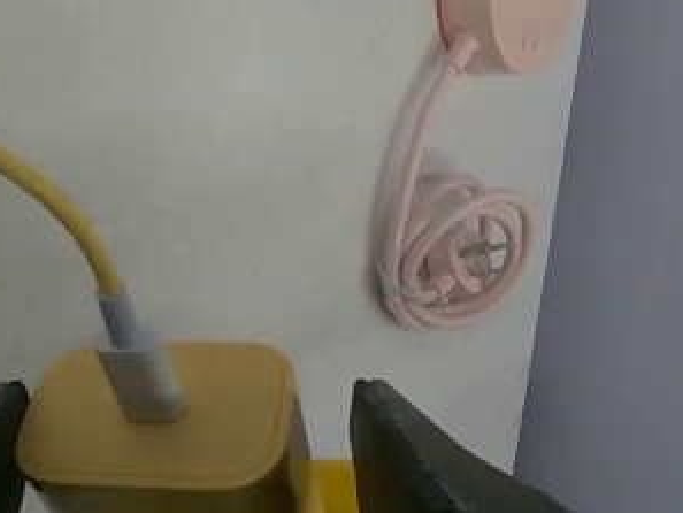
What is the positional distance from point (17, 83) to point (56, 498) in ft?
0.547

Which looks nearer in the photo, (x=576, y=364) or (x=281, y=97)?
(x=281, y=97)

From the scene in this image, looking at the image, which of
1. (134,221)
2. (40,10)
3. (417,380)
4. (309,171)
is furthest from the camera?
(417,380)

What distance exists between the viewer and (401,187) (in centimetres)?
42.8

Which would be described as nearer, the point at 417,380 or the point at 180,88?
the point at 180,88

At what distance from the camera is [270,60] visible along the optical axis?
35.0 centimetres

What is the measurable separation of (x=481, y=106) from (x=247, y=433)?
40.1cm

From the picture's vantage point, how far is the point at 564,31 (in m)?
0.497

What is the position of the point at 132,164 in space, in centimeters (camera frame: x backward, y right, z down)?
(-30.3, -7.2, -3.2)

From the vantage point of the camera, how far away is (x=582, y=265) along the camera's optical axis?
26.94 inches

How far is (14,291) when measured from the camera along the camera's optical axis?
0.899 ft

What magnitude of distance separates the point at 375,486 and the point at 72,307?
193mm

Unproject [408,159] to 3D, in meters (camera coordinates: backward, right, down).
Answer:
(-0.427, 0.030, -0.045)

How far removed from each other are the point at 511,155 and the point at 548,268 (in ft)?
0.575

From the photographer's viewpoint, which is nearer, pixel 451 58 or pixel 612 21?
pixel 451 58

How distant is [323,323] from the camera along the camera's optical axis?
0.420 m

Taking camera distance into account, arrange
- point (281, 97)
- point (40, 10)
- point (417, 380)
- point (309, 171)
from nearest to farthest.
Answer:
point (40, 10)
point (281, 97)
point (309, 171)
point (417, 380)

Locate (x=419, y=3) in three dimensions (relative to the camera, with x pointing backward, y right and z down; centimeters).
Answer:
(-42.8, 3.6, -11.9)

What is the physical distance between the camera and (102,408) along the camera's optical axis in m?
0.131

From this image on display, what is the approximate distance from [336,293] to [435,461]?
317 millimetres

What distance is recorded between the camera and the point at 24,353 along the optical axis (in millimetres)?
282

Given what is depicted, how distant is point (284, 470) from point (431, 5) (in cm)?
35.0

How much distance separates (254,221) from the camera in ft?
1.192
